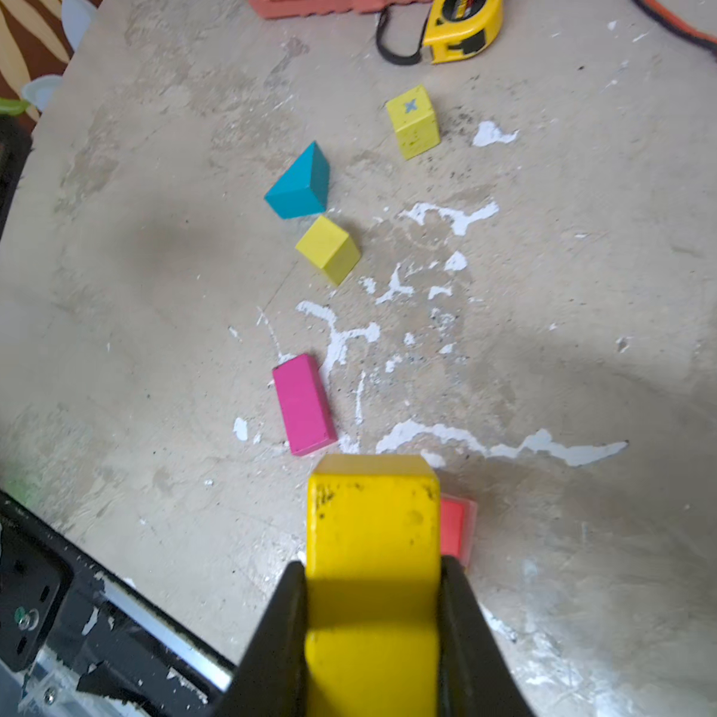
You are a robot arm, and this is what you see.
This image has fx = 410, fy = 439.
1. Considering only the magenta brick at x=304, y=404 and the long yellow block at x=373, y=527, is the magenta brick at x=304, y=404 in the foreground or the background?
A: the foreground B: the background
B
2. Treating the image as a 2D array with row 0 at the bottom, is the plain yellow cube at x=328, y=248 in a higher-numbered row than the long yellow block at x=373, y=527?
A: yes B: no
A
